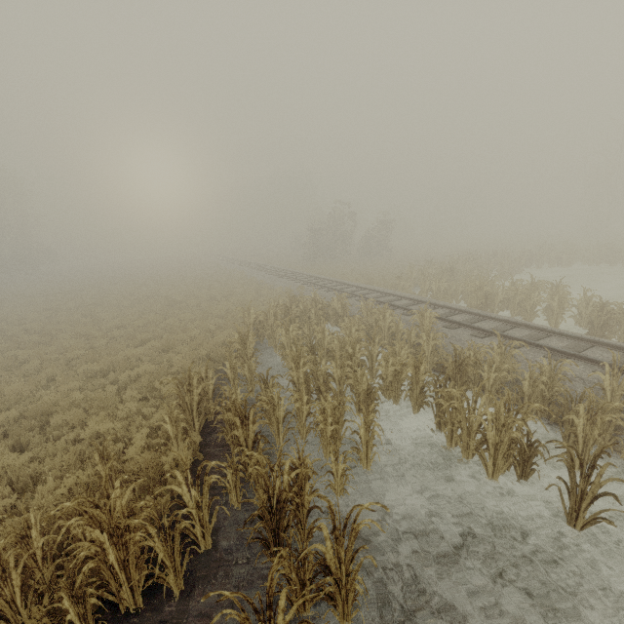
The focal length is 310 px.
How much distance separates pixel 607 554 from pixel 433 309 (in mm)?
10956

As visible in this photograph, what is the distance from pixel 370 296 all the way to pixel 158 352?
37.5ft

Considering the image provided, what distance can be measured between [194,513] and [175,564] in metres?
0.64

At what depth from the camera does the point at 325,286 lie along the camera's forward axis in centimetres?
2166

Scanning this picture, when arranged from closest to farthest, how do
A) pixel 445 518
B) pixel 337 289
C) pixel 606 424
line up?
pixel 445 518 → pixel 606 424 → pixel 337 289

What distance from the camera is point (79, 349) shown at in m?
13.6

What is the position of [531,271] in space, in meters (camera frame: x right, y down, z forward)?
(19.08, -3.51, 27.08)

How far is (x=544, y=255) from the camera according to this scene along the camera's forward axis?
26156 mm

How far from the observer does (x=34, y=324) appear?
18.2 m

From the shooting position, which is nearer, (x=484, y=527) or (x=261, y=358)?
(x=484, y=527)

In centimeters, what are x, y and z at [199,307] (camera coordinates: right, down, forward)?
(-738, -29, 2045)

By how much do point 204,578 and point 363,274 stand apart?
23951 mm

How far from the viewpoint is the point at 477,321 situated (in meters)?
12.8

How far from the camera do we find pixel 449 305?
16.0 m

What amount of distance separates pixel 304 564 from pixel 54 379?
40.7 feet

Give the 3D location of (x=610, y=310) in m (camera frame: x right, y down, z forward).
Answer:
(10.95, -0.05, 11.44)

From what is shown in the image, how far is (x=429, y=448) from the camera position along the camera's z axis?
7219mm

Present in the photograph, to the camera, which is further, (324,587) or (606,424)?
(606,424)

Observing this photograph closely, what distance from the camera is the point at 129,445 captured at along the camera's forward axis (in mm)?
7773

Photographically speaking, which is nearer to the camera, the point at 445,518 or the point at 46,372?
the point at 445,518

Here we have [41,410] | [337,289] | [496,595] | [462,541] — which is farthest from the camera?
[337,289]
